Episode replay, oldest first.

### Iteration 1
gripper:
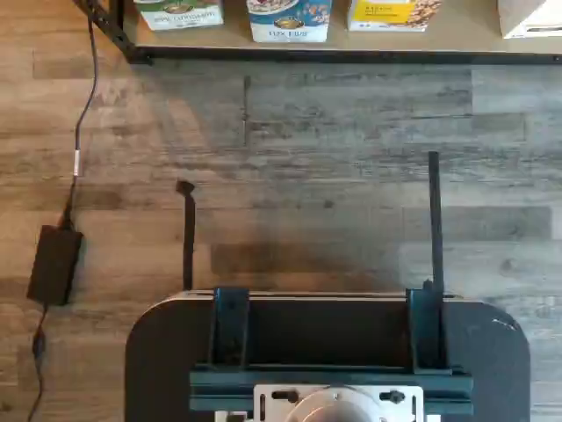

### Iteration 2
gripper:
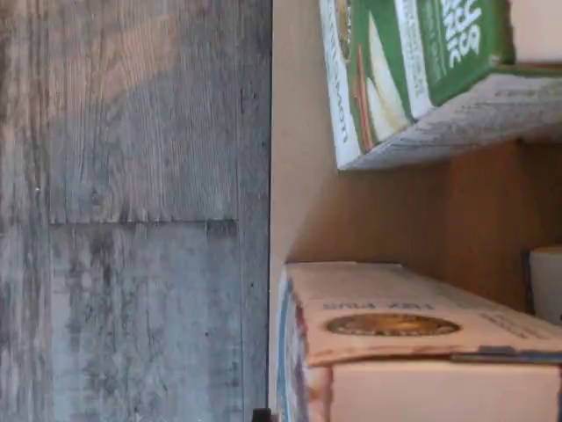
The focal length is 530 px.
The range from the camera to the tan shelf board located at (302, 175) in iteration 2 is 11.8 in.
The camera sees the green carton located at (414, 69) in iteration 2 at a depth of 5.4 in.
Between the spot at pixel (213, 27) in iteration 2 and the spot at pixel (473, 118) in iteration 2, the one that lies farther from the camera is the spot at pixel (213, 27) in iteration 2.
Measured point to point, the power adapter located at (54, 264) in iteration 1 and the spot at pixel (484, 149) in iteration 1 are 32.5 in apart.
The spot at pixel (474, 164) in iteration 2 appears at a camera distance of 11.9 in.
